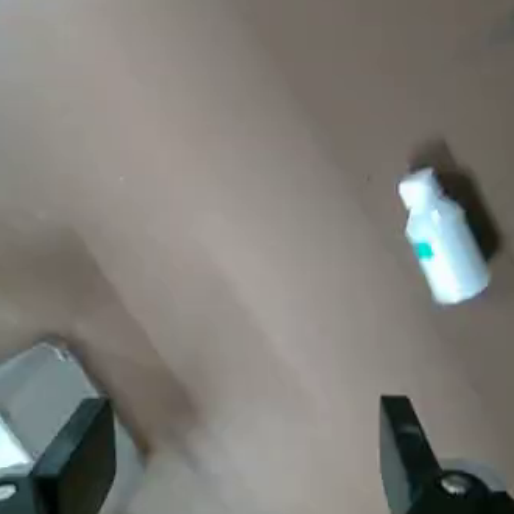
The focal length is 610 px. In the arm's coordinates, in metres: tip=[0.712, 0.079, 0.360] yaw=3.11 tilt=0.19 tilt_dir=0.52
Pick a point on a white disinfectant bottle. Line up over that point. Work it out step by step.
White disinfectant bottle: at (446, 249)
Where the gripper would land: (345, 176)
Offset right in the picture ≈ 0.079 m
Offset up in the picture ≈ -0.049 m
Picture right, in the arm's axes = (cos(yaw), sin(yaw)) = (cos(3.11), sin(3.11)) = (-1.000, 0.032)
Picture up, in the arm's axes = (-sin(yaw), cos(yaw)) = (-0.032, -1.000)
Move = offset right * picture right + offset up * picture up = 0.079 * (-1.000, 0.032) + (-0.049) * (-0.032, -1.000) = (-0.077, 0.052) m
Goal = tip + move = (0.712, 0.079) + (-0.077, 0.052) = (0.635, 0.131) m
Distance to move = sqrt((-0.077)^2 + 0.052^2) = 0.093 m
Lined up to begin with (within 0.02 m)? 0.093 >= 0.02, so no
